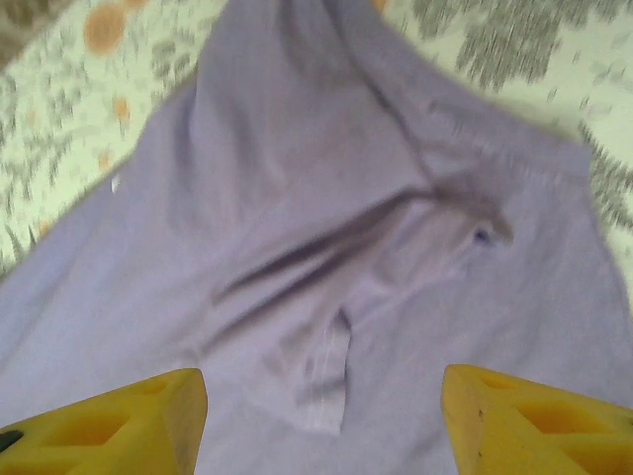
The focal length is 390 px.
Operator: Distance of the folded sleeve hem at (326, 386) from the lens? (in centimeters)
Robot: Depth: 23.0 centimeters.
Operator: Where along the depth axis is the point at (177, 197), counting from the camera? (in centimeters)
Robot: It's about 26.8 centimeters away.
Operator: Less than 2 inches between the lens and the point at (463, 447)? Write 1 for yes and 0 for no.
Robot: 0
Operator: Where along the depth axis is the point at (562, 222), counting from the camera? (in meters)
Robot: The depth is 0.195 meters.
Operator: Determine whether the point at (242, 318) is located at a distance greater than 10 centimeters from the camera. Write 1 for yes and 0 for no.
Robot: 1
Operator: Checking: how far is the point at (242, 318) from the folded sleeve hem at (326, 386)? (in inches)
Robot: Approximately 2.7 inches.
